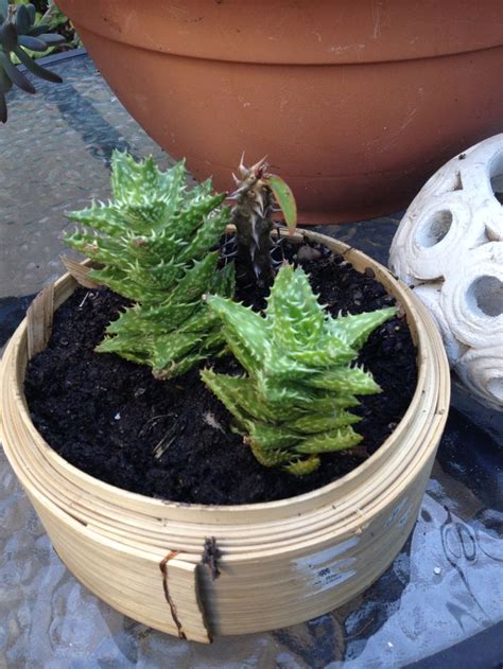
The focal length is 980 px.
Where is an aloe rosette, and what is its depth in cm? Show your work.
Position in the image: (158, 264)
Edge pixels: (143, 160), (175, 374)
Apparent size = sqrt((175 - 143)^2 + (374 - 160)^2) = 216 px
True size: about 9.0 cm
Depth = focal length * true size / apparent size = 980 * 9.0 / 216 = 40.8 cm
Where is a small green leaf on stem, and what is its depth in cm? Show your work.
Position in the image: (284, 200)
Edge pixels: (274, 174), (294, 230)
Apparent size = sqrt((294 - 274)^2 + (230 - 174)^2) = 59 px
True size: about 2.4 cm
Depth = focal length * true size / apparent size = 980 * 2.4 / 59 = 39.9 cm
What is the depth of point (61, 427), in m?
0.423
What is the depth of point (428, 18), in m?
0.460
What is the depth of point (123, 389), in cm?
44.4
